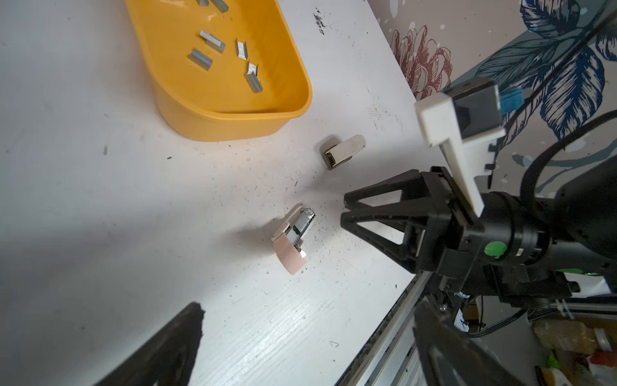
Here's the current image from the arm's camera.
Q1. Give me the range from the camera to the strips at (212, 42). Tell me briefly.
A1. Roughly 26.9cm.

Q2. Which object has the greater depth, pixel (124, 275) or pixel (281, 270)? Tell me briefly.
A2. Pixel (281, 270) is more distant.

Q3. What distance is pixel (211, 147) from the camera at? Tell me briefly.
A3. Approximately 23.8cm.

Q4. What's the depth of pixel (303, 151) in this frame? Tell me briefly.
A4. Somewhere near 31.2cm.

